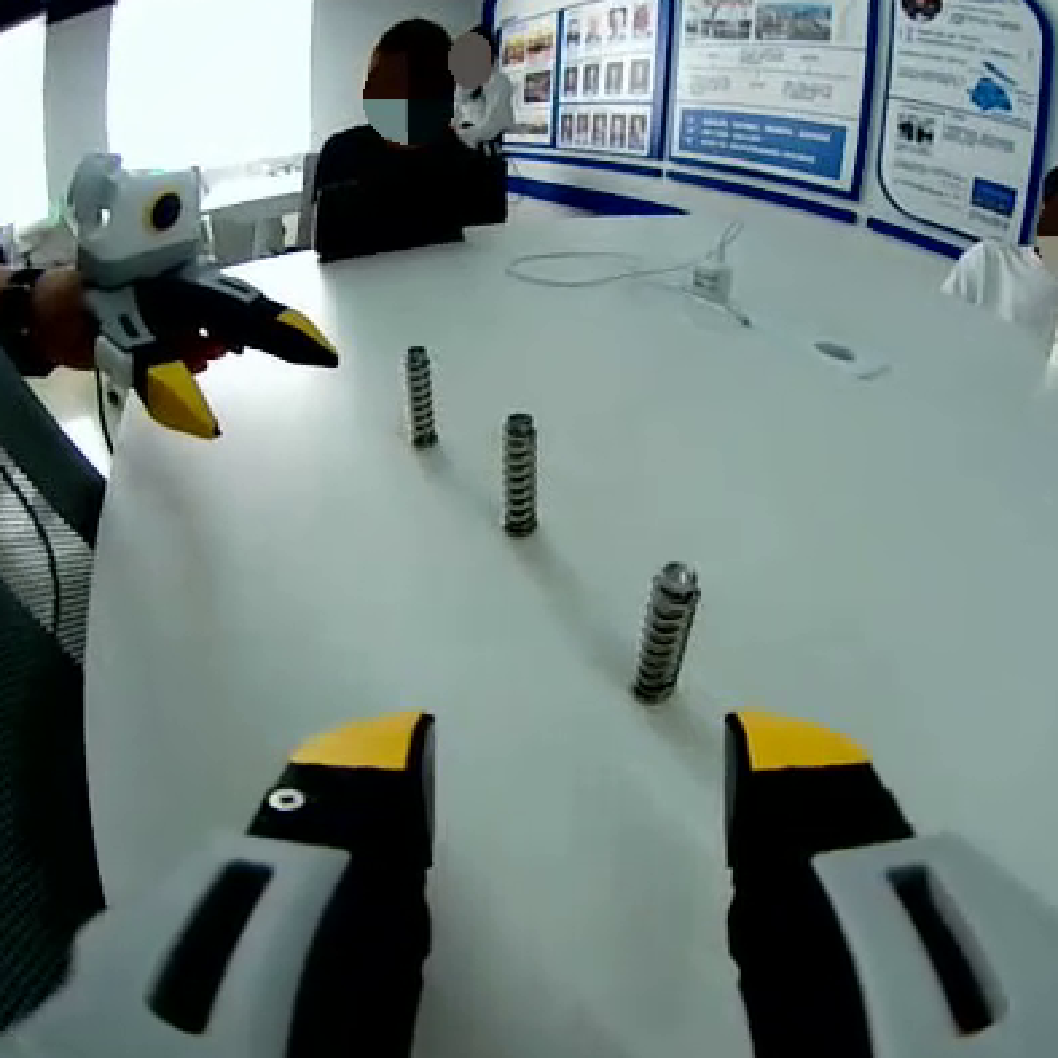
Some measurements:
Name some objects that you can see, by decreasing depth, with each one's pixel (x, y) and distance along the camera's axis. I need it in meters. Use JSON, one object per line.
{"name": "white power adapter", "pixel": [712, 280], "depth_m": 0.578}
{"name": "metal spring", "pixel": [417, 363], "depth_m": 0.293}
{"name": "metal spring", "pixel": [519, 460], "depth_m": 0.238}
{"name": "metal spring", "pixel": [675, 594], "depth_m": 0.158}

